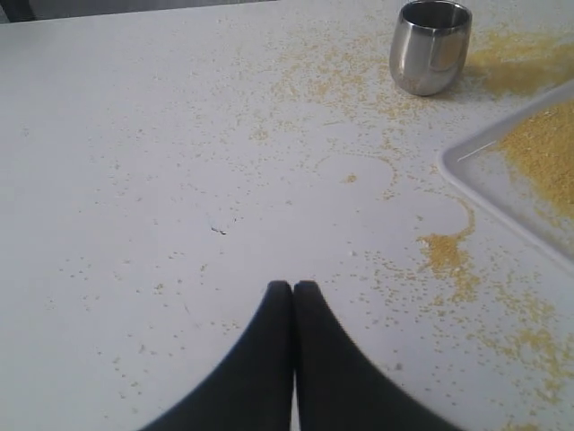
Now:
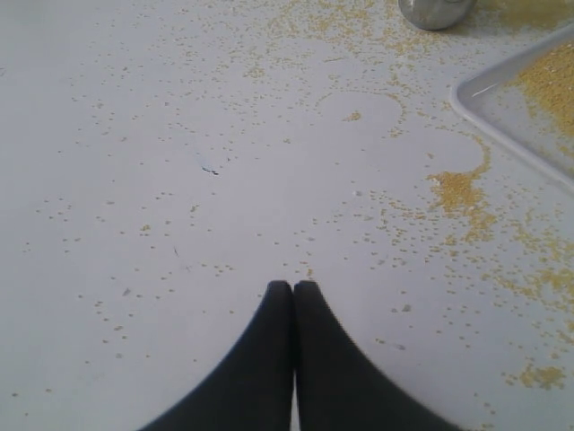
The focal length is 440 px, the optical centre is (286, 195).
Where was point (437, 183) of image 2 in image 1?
[426, 245]
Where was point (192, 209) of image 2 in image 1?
[201, 268]
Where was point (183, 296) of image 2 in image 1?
[193, 354]
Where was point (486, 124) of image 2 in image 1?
[470, 188]
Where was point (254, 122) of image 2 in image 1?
[258, 183]
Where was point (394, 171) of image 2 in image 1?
[386, 233]
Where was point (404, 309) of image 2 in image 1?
[396, 367]
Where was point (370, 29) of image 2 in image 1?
[365, 94]
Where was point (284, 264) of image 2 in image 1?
hidden
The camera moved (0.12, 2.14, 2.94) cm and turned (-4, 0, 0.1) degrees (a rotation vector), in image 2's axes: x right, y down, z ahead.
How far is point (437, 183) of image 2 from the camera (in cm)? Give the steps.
Match in image 1: (426, 245)
Lens distortion: small
Without the rotation = (426, 245) rotated by (4, 0, -0.1) degrees = (425, 214)
Parallax in y = 214 - 183 = 31 px
Pixels from centre = 214 - 195 = 19 px
Depth = (focal length * move down - pixels from centre * move ahead) / parallax = (440 * 2.14 - 19 * 2.94) / 31 = (941.6 - 55.86) / 31 = 885.74 / 31 = 28.6 cm
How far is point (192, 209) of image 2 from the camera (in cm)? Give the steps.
Match in image 1: (201, 268)
Lens distortion: small
Without the rotation = (201, 268) rotated by (4, 0, -0.1) degrees = (202, 237)
Parallax in y = 237 - 209 = 28 px
Pixels from centre = 237 - 195 = 42 px
Depth = (focal length * move down - pixels from centre * move ahead) / parallax = (440 * 2.14 - 42 * 2.94) / 28 = (941.6 - 123.48) / 28 = 818.12 / 28 = 29.2 cm
